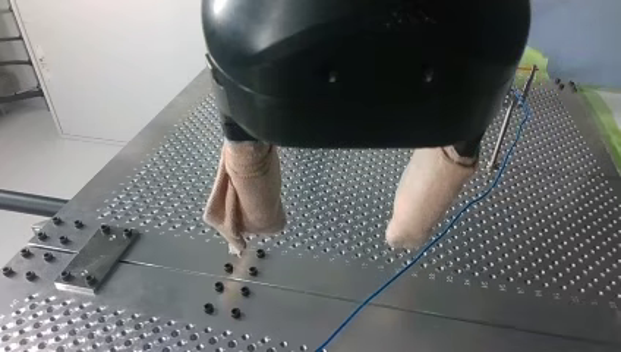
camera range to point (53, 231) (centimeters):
57.6
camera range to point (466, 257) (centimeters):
56.5
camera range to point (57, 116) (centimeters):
192.8
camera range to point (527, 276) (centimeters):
54.1
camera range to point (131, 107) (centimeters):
183.0
